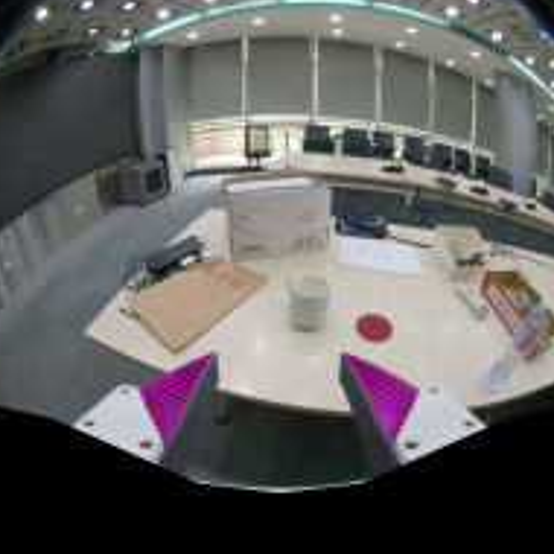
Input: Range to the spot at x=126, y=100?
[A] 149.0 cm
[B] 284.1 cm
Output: [B]
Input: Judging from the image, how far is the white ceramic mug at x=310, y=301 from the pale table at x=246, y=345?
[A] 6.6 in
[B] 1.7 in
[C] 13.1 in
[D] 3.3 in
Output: [A]
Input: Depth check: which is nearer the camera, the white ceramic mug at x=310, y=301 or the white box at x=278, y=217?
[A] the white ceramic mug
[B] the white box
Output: [A]
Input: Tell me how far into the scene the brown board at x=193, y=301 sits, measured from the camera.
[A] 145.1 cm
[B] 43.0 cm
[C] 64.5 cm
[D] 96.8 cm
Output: [C]
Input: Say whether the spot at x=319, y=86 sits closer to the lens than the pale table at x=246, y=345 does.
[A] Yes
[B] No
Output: [B]
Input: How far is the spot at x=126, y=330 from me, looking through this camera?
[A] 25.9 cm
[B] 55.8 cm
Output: [B]
